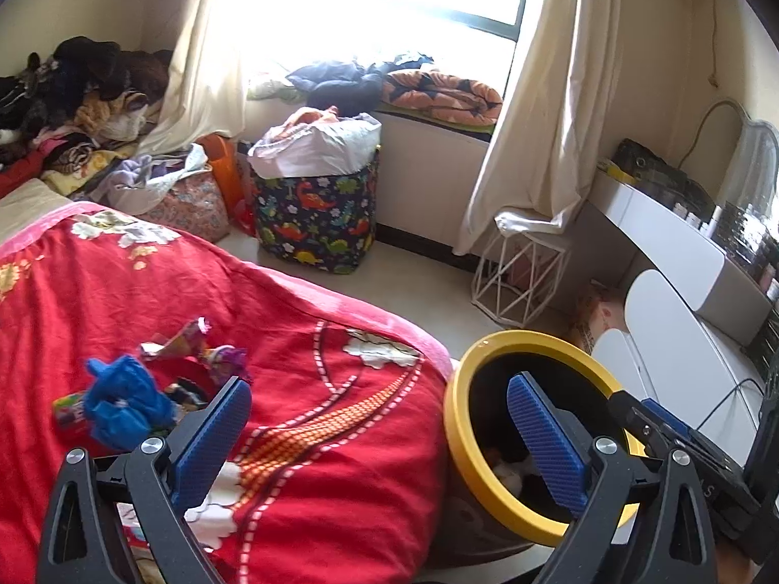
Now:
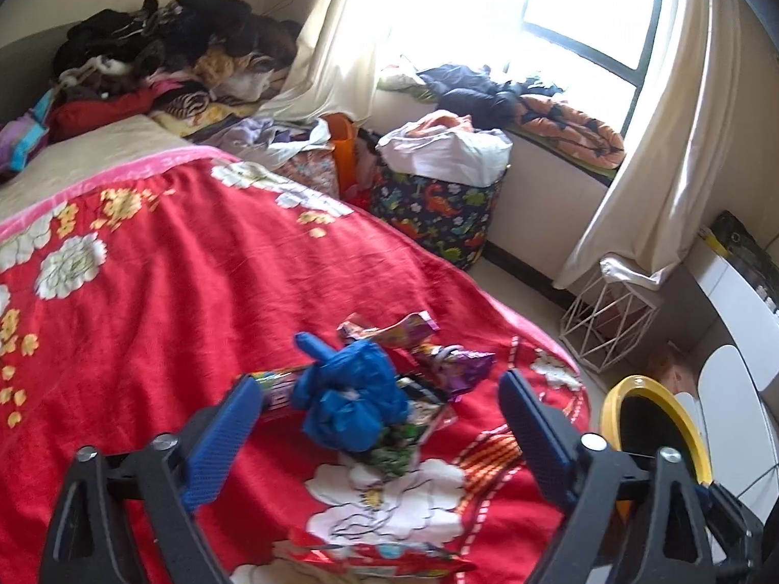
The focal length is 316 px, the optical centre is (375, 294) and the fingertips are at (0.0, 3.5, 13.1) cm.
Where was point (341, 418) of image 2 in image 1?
[112, 423]
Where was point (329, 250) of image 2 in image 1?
[144, 279]
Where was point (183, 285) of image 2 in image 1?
[37, 338]
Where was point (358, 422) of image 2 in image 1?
[125, 425]
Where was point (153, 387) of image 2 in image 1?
[18, 419]
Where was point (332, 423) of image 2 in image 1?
[107, 428]
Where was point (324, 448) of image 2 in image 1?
[112, 449]
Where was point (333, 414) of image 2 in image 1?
[107, 420]
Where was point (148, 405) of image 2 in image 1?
[15, 433]
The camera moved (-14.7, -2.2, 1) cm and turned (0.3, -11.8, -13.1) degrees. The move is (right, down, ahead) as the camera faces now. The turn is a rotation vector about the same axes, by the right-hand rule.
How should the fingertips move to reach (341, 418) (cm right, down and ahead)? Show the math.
Match in image 1: (112, 423)
Lens distortion: too large to triangulate
Depth ≈ 17.5 cm
Right of the camera ≈ -2.0 cm
Down from the camera ≈ 7.3 cm
From the fingertips = (right, down, depth) − fingertips = (-2.0, 7.3, 17.5) − (0.0, 3.5, 13.1) = (-2.0, 3.8, 4.4) cm
Between the fingers? no
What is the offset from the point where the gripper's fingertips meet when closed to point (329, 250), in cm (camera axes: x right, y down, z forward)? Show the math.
Match in image 1: (144, 279)
Lens distortion: too large to triangulate
Depth ≈ 34.2 cm
Right of the camera = (x − centre x) × depth / focal length = (329 − 375) × 34.2 / 316 = -5.0 cm
Down from the camera = (y − centre y) × depth / focal length = (250 − 294) × 34.2 / 316 = -4.8 cm
From the fingertips = (right, down, depth) − fingertips = (-5.0, -4.8, 34.2) − (0.0, 3.5, 13.1) = (-5.0, -8.3, 21.1) cm
Between the fingers? no
